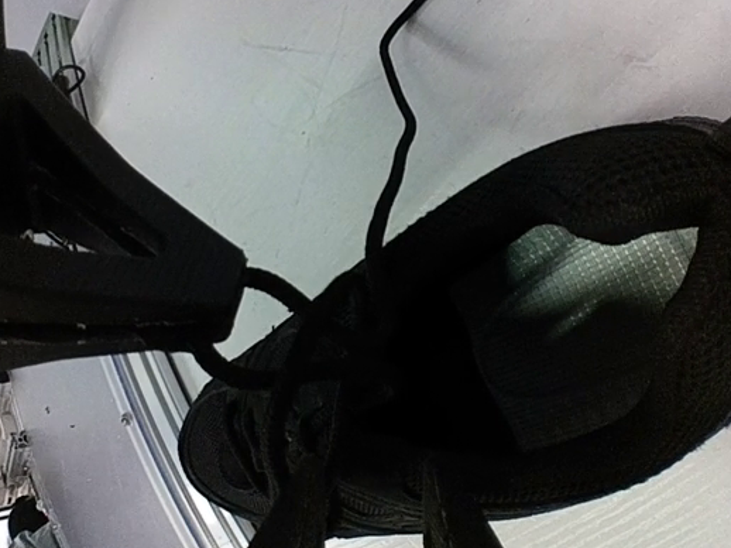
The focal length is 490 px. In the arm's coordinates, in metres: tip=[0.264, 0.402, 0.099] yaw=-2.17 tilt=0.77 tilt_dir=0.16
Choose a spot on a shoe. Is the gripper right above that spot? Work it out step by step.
Shoe: at (518, 359)
Where the gripper would land: (474, 409)
Error right in the picture ≈ 0.012 m
Error up in the picture ≈ 0.016 m
Picture right, in the arm's axes = (cos(yaw), sin(yaw)) = (cos(-2.17), sin(-2.17)) = (-0.564, -0.826)
Picture up, in the arm's axes = (-sin(yaw), cos(yaw)) = (0.826, -0.564)
Move = error right * picture right + error up * picture up = 0.012 * (-0.564, -0.826) + 0.016 * (0.826, -0.564) = (0.006, -0.019) m
Goal = tip + move = (0.264, 0.402) + (0.006, -0.019) = (0.270, 0.383) m
Distance to move = sqrt(0.006^2 + (-0.019)^2) = 0.01992 m
Lined up (within 0.02 m)? 0.01992 < 0.02, so yes
